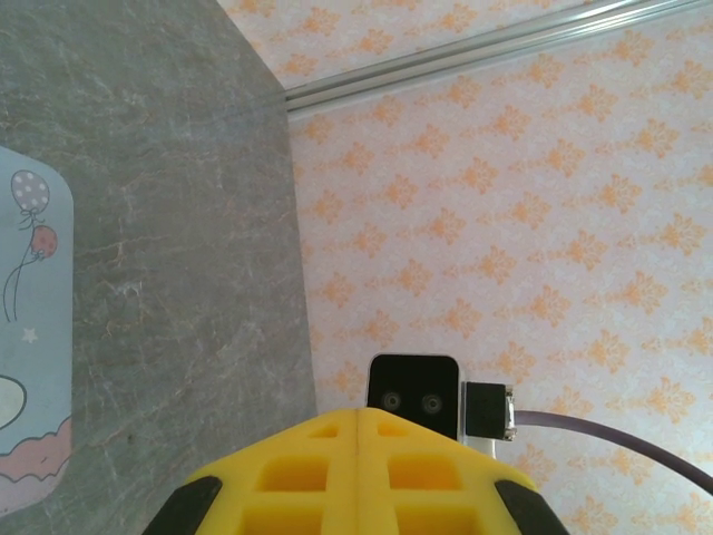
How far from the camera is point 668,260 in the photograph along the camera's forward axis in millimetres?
592

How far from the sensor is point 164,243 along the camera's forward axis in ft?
1.18

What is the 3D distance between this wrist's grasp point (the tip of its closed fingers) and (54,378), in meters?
0.14

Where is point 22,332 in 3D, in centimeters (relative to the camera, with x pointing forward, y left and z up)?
(15.7, 11.9, -2.3)

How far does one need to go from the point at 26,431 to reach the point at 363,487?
0.494 ft

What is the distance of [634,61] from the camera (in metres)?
0.64

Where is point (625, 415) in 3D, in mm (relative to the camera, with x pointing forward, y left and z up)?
(580, -367, -196)

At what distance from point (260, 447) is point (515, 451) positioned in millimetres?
630

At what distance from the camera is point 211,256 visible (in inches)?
16.66

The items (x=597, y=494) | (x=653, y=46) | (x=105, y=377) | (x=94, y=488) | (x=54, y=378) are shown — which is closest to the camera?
(x=54, y=378)

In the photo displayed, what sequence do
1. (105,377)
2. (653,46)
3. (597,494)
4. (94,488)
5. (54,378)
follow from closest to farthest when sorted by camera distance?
(54,378)
(94,488)
(105,377)
(597,494)
(653,46)

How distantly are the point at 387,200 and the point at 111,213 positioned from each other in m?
0.47

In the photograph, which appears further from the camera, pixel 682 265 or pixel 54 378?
pixel 682 265

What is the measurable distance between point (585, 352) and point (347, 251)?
37.8 cm

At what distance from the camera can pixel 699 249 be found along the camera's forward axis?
58.4cm

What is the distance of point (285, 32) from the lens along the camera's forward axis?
62.4 cm

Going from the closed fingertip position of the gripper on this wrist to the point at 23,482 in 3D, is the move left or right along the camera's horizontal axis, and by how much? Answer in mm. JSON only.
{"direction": "left", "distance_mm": 114}

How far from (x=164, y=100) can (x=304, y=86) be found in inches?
15.52

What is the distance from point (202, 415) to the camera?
0.37m

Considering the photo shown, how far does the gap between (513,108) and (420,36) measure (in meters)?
0.18

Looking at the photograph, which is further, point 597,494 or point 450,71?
point 450,71

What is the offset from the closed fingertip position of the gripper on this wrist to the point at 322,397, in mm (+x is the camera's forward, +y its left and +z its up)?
(588, 46, -166)

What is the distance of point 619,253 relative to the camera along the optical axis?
0.61 meters

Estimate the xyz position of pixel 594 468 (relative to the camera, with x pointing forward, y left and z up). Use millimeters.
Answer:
(581, -326, -268)

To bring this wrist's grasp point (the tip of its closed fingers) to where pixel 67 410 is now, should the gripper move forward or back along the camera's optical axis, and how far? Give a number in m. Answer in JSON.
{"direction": "forward", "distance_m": 0.076}

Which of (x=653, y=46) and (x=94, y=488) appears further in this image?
(x=653, y=46)

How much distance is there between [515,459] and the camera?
1.990ft
